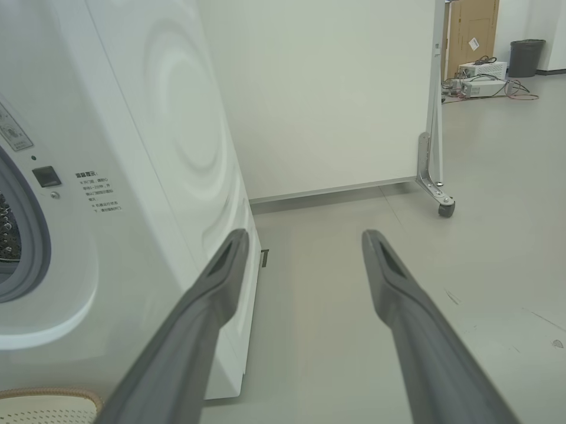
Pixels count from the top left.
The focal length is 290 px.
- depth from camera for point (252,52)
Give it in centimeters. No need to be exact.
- I'd estimate 90 centimeters.
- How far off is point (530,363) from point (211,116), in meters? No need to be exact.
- approx 0.74 meters
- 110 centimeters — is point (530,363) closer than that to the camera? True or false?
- true
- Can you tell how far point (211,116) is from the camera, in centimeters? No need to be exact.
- I'd say 59 centimeters.
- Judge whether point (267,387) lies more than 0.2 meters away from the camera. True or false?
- true
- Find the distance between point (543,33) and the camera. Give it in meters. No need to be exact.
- It's roughly 3.03 meters from the lens.
